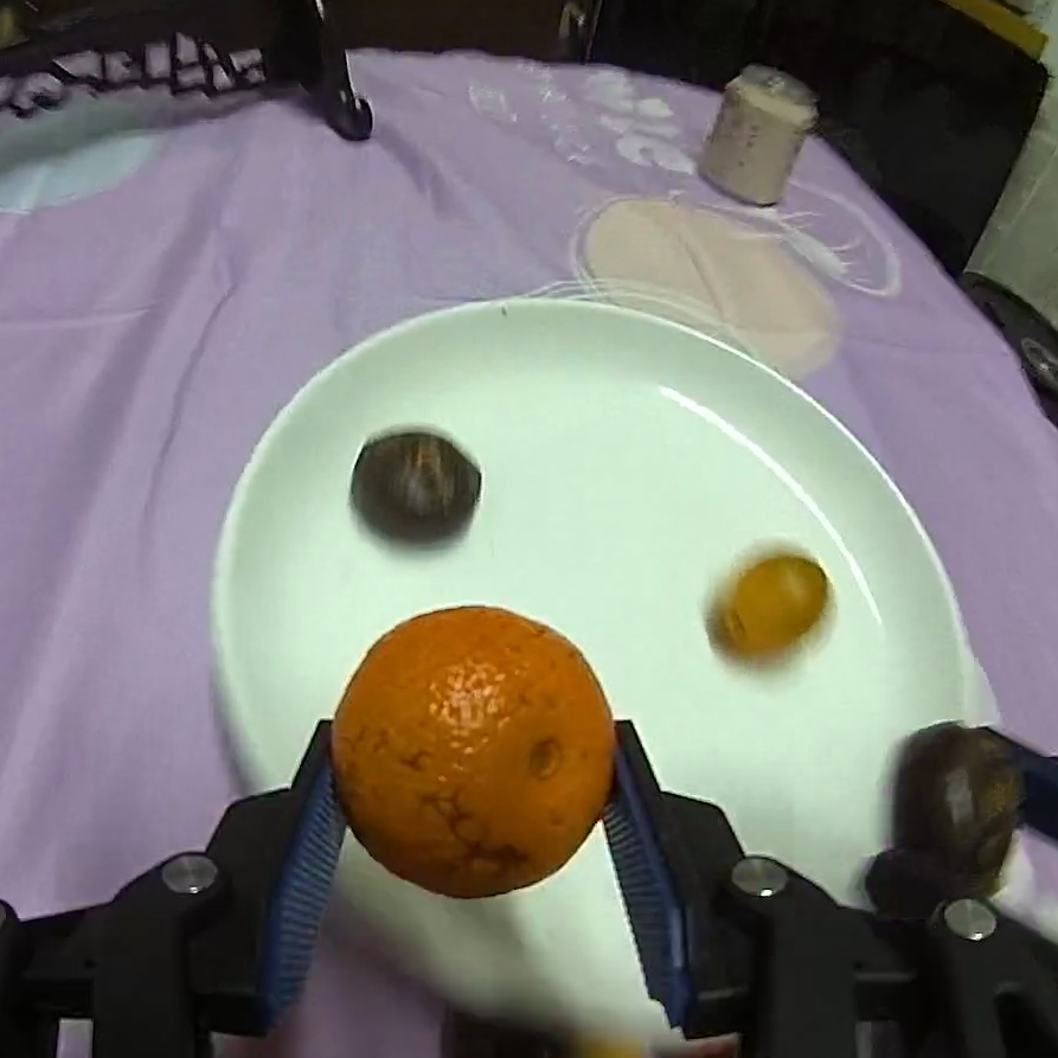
* **the small orange fruit near (771, 609) range from camera:** 218 mm
* **the small dark fruit near (416, 491)/the round white plate farther from lens:** the round white plate
* **width of the small dark fruit near (416, 491) in scene:** 41 mm
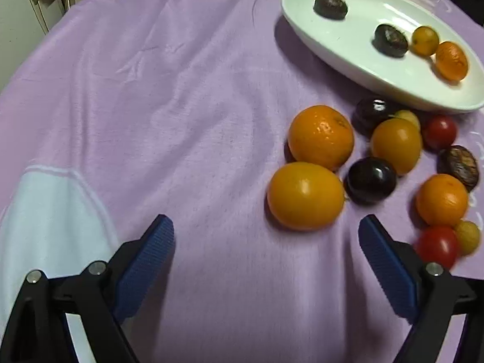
* **the oranges range from camera:** 117 mm
* **width of one of the oranges in scene:** 40 mm
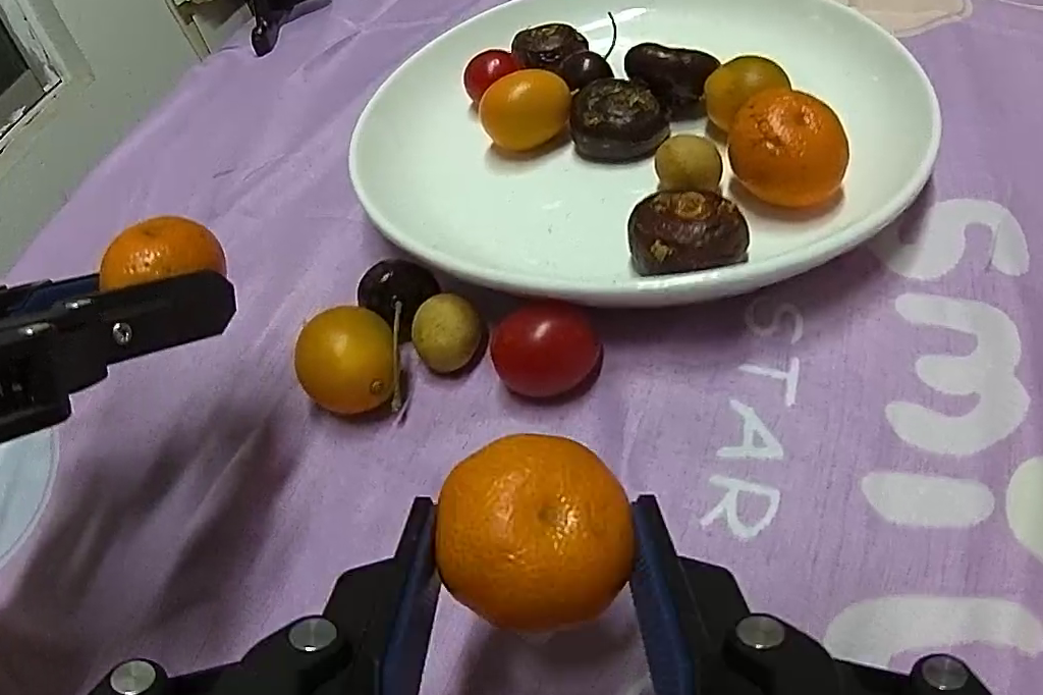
* **the white oval plate range from camera:** 168 mm
